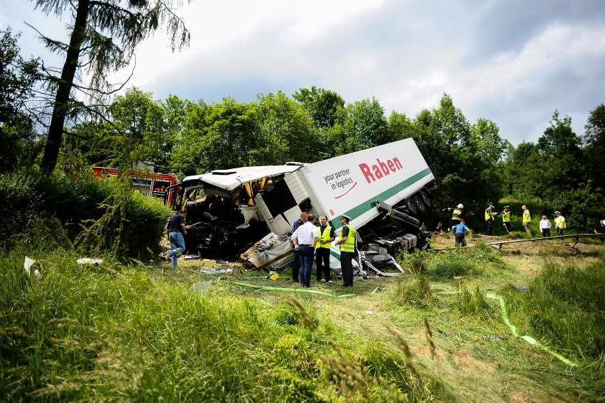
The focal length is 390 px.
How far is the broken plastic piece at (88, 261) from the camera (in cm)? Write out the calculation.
Opposite edges: (76, 260), (103, 261)
Actual size ≈ 29.0 cm
Size in the image = sqrt((103 - 76)^2 + (261 - 260)^2) = 27 px
Depth = focal length * actual size / size in the image = 390 * 29.0 / 27 = 418.9 cm
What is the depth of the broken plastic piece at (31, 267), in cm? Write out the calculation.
Opposite edges: (28, 256), (35, 275)
Actual size ≈ 19.0 cm
Size in the image = sqrt((35 - 28)^2 + (275 - 256)^2) = 20 px
Depth = focal length * actual size / size in the image = 390 * 19.0 / 20 = 370.5 cm
